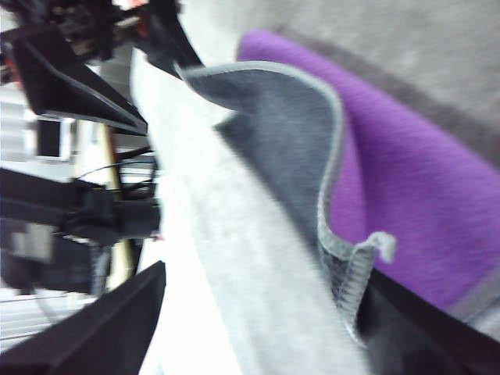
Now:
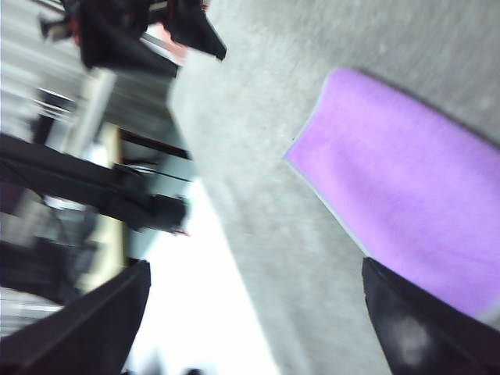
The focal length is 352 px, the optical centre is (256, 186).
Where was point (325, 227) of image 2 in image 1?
[268, 233]
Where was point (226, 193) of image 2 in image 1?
[185, 193]
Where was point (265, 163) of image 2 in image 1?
[210, 157]
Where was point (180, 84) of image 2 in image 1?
[138, 72]
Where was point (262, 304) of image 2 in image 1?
[227, 320]
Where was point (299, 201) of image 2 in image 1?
[243, 202]
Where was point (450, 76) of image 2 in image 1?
[366, 23]
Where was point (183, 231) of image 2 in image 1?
[161, 237]
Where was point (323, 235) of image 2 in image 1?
[268, 242]
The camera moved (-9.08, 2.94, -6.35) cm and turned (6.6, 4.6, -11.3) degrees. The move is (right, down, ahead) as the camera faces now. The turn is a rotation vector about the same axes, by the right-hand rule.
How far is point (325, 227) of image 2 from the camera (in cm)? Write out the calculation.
Match in image 1: (268, 233)
Lens distortion: small
With the camera's turn undone = (268, 233) rotated by (-6.6, -4.6, 11.3) degrees = (226, 274)
Shift in x = 226 - 325 = -99 px
Pixels from centre = 226 - 256 = -30 px
Depth = (focal length * move right - pixels from centre * move ahead) / shift = (352 * (-9.08) - (-30) * (-6.35)) / (-99) = (-3196.16 - 190.5) / (-99) = -3386.66 / (-99) = 34.2 cm
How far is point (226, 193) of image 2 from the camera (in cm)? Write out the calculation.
Match in image 1: (185, 193)
Lens distortion: small
With the camera's turn undone = (185, 193) rotated by (-6.6, -4.6, 11.3) degrees = (151, 217)
Shift in x = 151 - 226 = -75 px
Pixels from centre = 151 - 256 = -105 px
Depth = (focal length * move right - pixels from centre * move ahead) / shift = (352 * (-9.08) - (-105) * (-6.35)) / (-75) = (-3196.16 - 666.75) / (-75) = -3862.91 / (-75) = 51.5 cm
